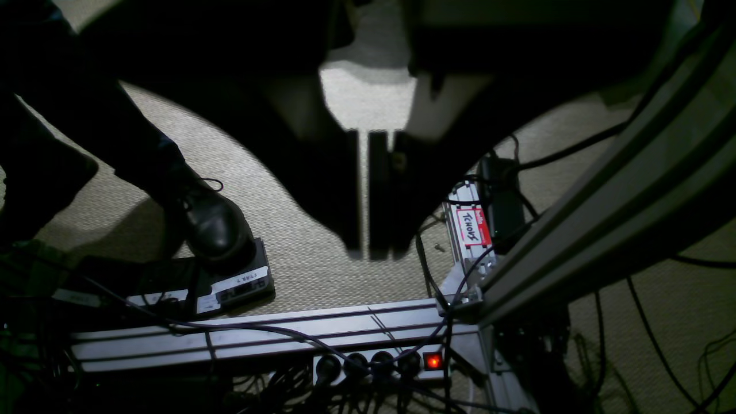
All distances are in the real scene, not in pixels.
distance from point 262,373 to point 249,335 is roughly 0.062 m
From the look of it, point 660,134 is 0.170 m from the camera.
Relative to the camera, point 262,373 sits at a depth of 0.485 m.
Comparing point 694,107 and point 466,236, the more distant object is point 466,236.
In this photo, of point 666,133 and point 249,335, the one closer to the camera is point 666,133.
